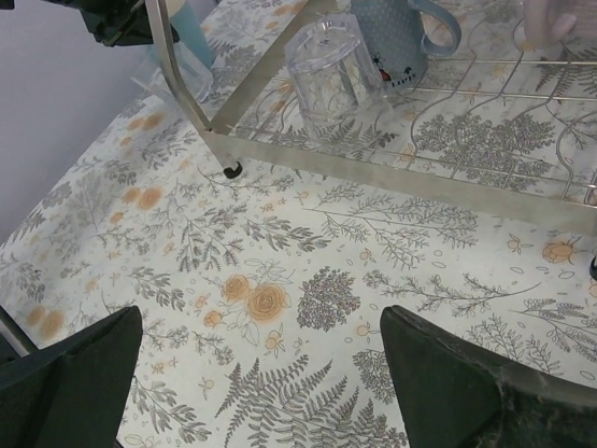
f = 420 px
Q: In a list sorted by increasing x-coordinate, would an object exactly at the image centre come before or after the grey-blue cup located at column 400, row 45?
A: before
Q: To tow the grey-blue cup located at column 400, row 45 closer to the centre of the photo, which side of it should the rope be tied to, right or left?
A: left
